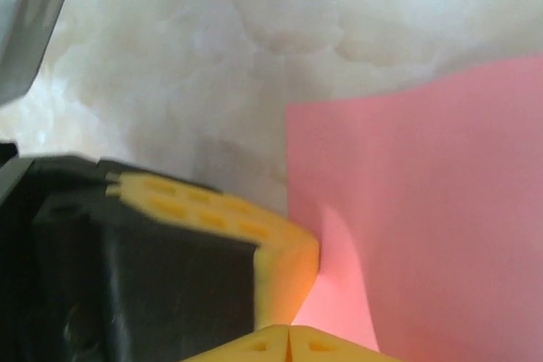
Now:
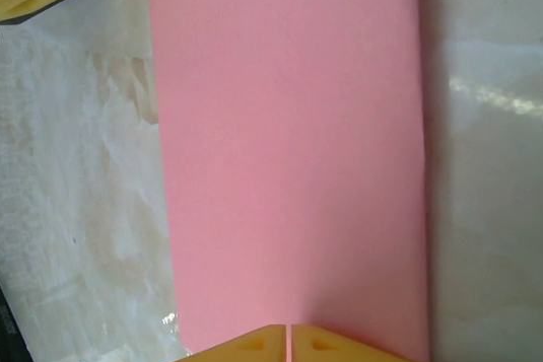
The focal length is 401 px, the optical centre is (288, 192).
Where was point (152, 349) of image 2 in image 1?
out of view
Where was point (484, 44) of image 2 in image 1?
out of view
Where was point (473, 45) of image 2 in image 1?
out of view
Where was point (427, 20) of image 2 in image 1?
out of view
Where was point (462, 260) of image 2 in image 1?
out of view
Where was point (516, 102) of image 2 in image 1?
out of view
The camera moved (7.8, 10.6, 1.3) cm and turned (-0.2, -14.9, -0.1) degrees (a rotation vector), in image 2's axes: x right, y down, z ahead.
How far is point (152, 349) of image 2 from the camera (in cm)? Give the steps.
Same point in image 1: out of view, so can't triangulate
Estimated depth: about 15.5 cm
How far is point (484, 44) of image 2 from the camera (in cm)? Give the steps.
Same point in image 1: out of view, so can't triangulate
Estimated depth: about 5.9 cm
